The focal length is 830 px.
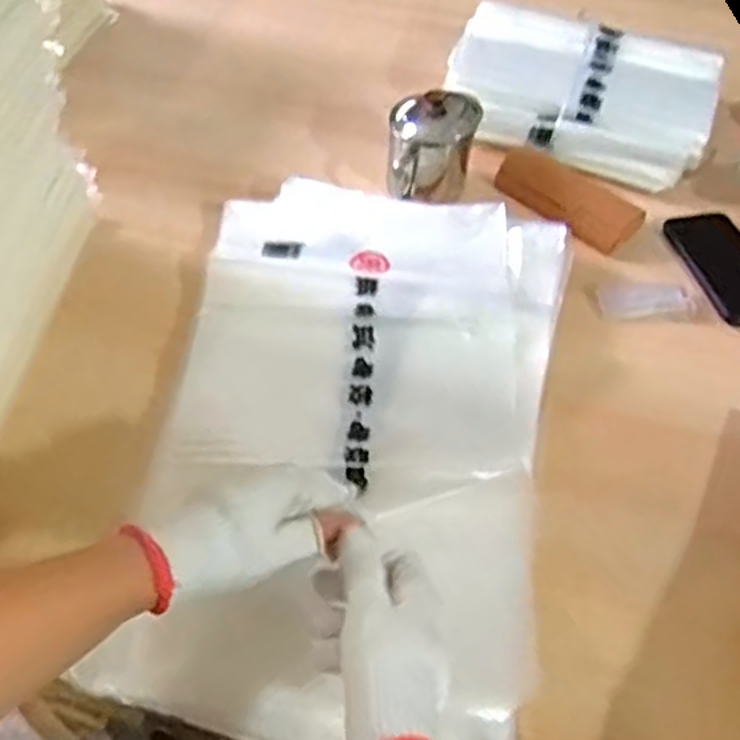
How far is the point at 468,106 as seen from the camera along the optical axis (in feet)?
2.740

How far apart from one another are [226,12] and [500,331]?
667 mm

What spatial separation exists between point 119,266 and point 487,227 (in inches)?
14.35

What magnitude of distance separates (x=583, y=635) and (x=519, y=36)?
67.6cm

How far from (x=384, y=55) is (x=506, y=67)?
0.218m

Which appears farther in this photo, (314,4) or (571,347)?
(314,4)

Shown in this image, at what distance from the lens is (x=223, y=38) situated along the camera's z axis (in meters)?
1.089

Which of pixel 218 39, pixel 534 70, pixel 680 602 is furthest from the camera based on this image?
pixel 218 39

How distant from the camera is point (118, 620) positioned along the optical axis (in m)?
0.454

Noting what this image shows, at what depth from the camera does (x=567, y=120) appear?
2.991 ft

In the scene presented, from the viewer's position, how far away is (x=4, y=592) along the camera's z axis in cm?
42.5

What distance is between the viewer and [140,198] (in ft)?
2.837

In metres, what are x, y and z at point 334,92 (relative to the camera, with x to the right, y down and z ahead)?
(-0.047, -0.360, 1.068)

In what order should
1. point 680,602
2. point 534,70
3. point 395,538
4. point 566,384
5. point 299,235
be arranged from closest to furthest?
point 395,538 → point 680,602 → point 566,384 → point 299,235 → point 534,70

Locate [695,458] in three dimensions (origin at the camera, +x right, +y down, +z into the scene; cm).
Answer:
(27.3, 7.4, 70.3)

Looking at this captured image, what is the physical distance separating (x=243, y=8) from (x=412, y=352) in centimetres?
64.9

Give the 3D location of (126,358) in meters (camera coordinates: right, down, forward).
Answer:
(-0.223, -0.011, 0.757)

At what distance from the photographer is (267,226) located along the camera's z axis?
0.824 meters

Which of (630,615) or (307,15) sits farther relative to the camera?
(307,15)

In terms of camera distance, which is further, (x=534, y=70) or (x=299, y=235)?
(x=534, y=70)

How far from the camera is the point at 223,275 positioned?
0.782m

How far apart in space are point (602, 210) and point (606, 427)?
243 millimetres

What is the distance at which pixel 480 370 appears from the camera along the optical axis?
0.713 metres
